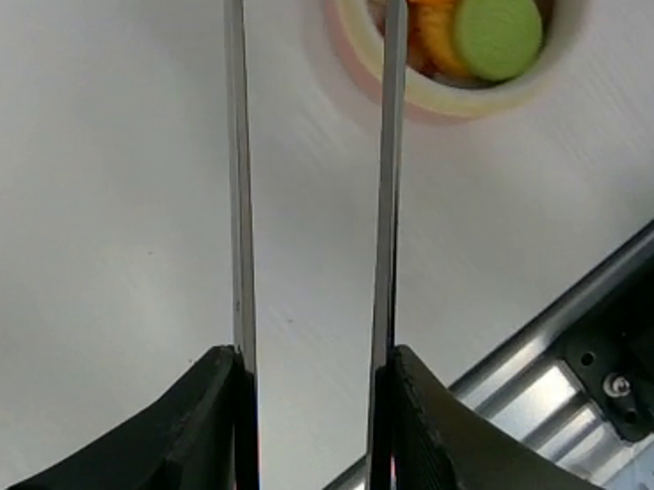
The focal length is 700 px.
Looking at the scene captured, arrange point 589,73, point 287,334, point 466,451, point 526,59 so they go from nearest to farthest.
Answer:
point 466,451 < point 526,59 < point 287,334 < point 589,73

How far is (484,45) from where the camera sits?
312 millimetres

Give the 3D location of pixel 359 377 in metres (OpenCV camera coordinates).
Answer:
(0.016, 0.067, 0.349)

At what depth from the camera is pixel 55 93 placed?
1.061ft

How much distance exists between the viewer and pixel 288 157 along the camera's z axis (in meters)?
0.341

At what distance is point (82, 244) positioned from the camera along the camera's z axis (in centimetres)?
32.6

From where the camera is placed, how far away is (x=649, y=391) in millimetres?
360

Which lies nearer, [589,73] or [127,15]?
[127,15]

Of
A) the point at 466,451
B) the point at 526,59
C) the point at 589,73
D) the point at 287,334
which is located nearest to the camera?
the point at 466,451

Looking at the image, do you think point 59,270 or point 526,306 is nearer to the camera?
point 59,270

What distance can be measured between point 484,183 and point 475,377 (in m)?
0.100

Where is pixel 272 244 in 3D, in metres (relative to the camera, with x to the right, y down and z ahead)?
(-0.027, 0.000, 0.341)

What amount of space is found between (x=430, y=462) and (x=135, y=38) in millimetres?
289

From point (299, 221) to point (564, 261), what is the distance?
14.1 cm

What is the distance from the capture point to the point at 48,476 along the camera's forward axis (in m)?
0.080

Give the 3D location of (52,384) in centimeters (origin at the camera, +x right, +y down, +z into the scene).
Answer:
(-13.2, 6.7, 32.5)

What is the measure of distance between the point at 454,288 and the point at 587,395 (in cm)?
9.3

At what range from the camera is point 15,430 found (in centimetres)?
32.3

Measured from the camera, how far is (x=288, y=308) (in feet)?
1.125

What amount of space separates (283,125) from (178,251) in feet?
0.261

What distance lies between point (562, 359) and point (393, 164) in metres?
0.134

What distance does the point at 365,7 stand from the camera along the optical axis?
0.296m

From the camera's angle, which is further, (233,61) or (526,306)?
(526,306)
